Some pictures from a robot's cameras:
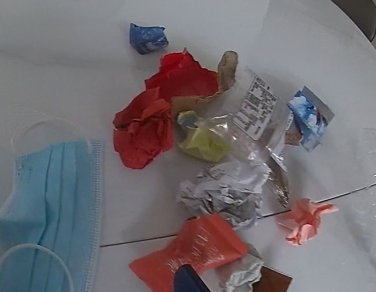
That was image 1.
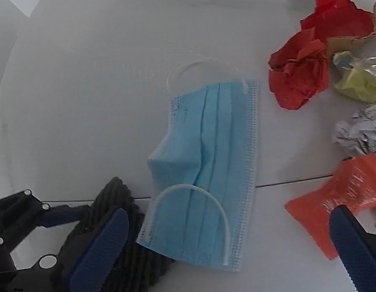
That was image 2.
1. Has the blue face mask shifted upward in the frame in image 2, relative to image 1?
yes
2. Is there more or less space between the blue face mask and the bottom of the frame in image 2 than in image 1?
more
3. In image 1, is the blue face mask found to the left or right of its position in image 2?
left
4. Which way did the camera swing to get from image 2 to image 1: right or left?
right
